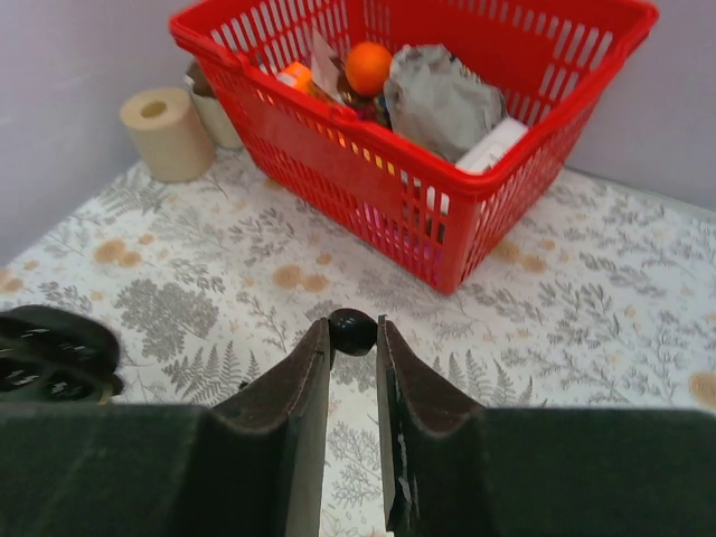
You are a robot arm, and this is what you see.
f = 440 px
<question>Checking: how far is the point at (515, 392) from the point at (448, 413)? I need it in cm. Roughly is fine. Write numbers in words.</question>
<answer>Forty-five centimetres</answer>
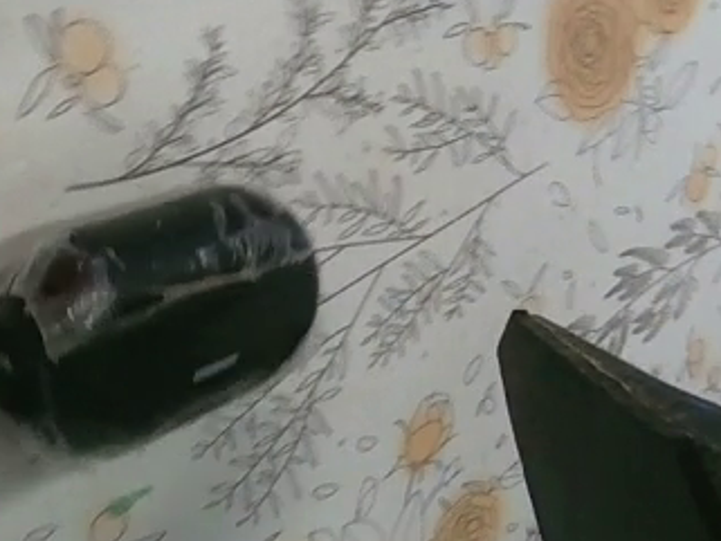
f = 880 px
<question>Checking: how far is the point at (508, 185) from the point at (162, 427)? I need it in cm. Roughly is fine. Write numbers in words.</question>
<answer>Twelve centimetres</answer>
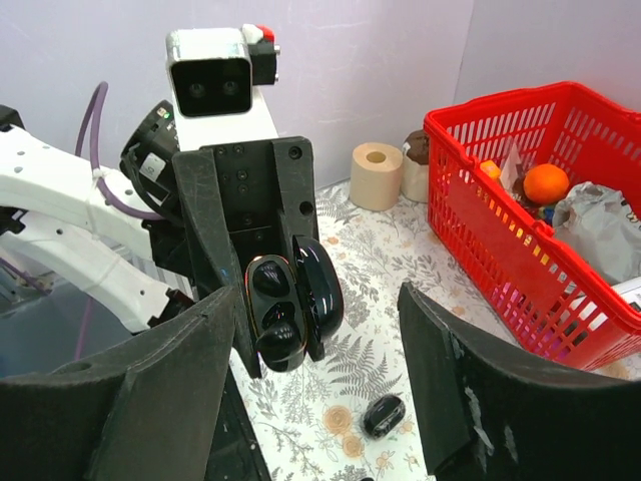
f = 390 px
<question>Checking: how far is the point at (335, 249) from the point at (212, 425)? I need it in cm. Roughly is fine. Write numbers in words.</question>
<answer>Sixty-seven centimetres</answer>
